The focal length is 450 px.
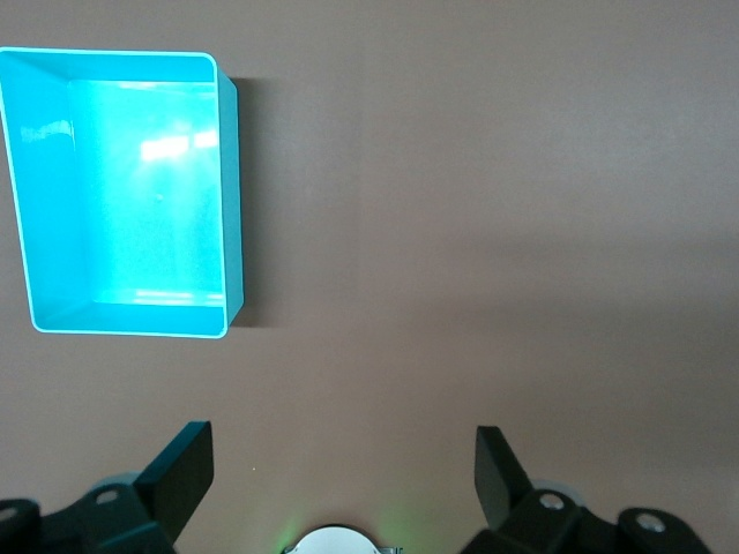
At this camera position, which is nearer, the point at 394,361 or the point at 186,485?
the point at 186,485

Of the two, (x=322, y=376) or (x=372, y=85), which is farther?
(x=322, y=376)

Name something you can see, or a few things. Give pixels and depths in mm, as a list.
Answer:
- bin (231, 196): 541 mm

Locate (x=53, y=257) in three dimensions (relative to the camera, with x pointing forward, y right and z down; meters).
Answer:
(0.564, -0.407, -0.030)

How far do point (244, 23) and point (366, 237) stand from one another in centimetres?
30.9

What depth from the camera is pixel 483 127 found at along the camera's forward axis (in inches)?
22.81

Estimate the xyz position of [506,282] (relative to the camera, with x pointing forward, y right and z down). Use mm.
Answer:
(623, 185, 0)

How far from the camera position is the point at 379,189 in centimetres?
59.8

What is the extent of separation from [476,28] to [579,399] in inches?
20.97

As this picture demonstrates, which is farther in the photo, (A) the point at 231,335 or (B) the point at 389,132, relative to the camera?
(A) the point at 231,335

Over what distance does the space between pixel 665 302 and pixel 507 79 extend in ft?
1.250

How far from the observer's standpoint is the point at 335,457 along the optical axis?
684 mm

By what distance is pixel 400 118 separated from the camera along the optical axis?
0.578 metres

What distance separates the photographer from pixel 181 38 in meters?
0.560

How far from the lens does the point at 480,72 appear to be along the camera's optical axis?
0.565 m

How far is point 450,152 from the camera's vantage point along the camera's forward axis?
58.7cm

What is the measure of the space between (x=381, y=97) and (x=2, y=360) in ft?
2.184

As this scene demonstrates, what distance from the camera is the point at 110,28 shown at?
22.03 inches
